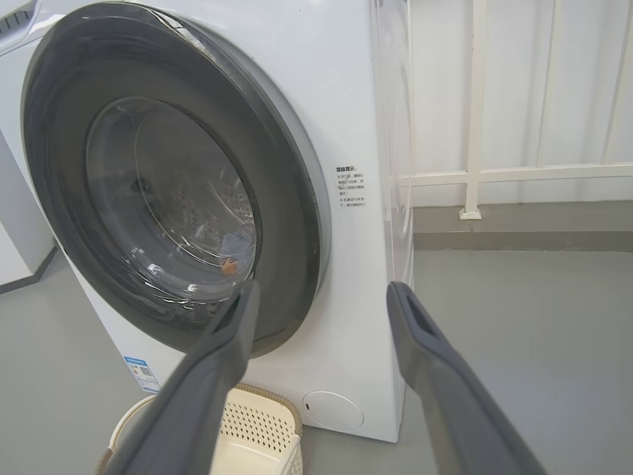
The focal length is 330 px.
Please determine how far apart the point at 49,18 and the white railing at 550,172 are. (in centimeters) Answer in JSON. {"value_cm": 122.8}
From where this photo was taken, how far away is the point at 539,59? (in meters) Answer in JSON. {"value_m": 0.902}
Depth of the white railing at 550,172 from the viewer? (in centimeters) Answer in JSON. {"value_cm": 99.9}
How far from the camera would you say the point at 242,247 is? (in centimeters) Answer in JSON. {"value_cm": 54.9}
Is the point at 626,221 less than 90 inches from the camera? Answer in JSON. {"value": true}
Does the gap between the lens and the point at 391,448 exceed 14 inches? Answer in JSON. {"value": true}
